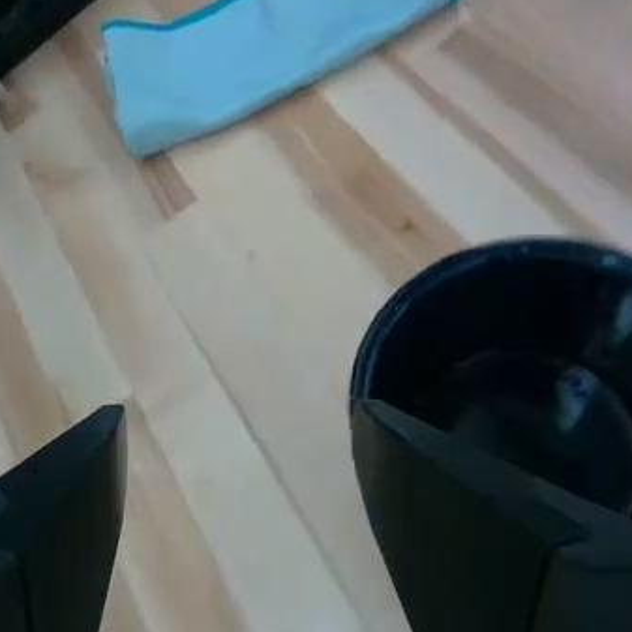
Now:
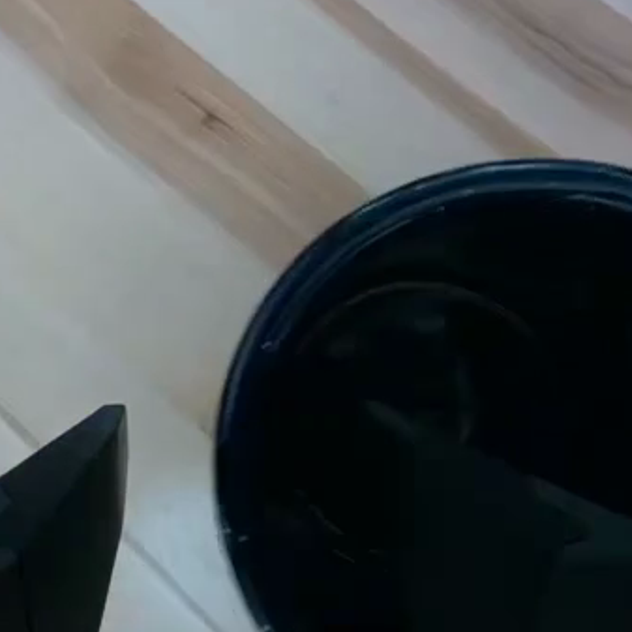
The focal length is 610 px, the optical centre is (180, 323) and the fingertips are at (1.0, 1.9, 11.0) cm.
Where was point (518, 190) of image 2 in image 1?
[555, 258]
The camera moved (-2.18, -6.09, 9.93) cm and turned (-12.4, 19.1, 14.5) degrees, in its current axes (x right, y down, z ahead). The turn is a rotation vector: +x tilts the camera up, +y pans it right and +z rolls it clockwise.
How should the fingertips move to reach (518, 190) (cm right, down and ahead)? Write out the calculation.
Same point in image 1: (555, 258)
Lens distortion: small
Without the rotation = (555, 258) rotated by (12.4, -19.1, -14.5) degrees = (289, 74)
Parallax in x = 289 - 518 = -229 px
Pixels from centre = 289 - 180 = 109 px
Depth = (focal length · move right - pixels from centre · move ahead) / parallax = (610 · (-2.18) - 109 · 9.93) / (-229) = (-1329.8 - 1082.37) / (-229) = -2412.17 / (-229) = 10.5 cm
Right of the camera = (x - centre x) · depth / focal length = (518 - 180) · 10.5 / 610 = 5.8 cm
Down from the camera = (y - centre y) · depth / focal length = (190 - 323) · 10.5 / 610 = -2.3 cm
Offset = (right, down, depth) - fingertips = (5.8, -2.3, 10.5) - (1.0, 1.9, 11.0) = (4.8, -4.2, -0.5) cm
Would the fingertips close on that exact spot? no
